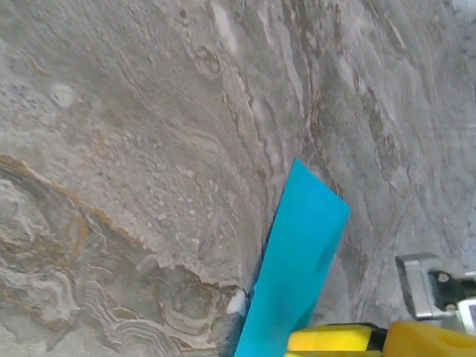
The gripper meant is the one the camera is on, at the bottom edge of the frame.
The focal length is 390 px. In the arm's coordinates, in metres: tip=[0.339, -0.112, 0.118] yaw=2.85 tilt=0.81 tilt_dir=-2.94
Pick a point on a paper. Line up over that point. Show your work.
Paper: pixel (286, 298)
Spot straight below the gripper: (27, 263)
Offset right in the image ≈ 0.200 m
Offset up in the image ≈ -0.065 m
Image right, in the arm's axes = (cos(yaw), sin(yaw)) = (cos(2.85), sin(2.85)) = (-0.958, 0.287)
Image up, in the arm's axes = (-sin(yaw), cos(yaw)) = (-0.287, -0.958)
Move = offset right × image right + offset up × image up = 0.200 × (-0.958, 0.287) + (-0.065) × (-0.287, -0.958) = (-0.173, 0.120) m
Target = tip + move = (0.339, -0.112) + (-0.173, 0.120) = (0.166, 0.008) m
Distance to move = √((-0.173)² + 0.120²) = 0.211 m
Already lined up (within 0.02 m)? 0.211 ≥ 0.02, so no
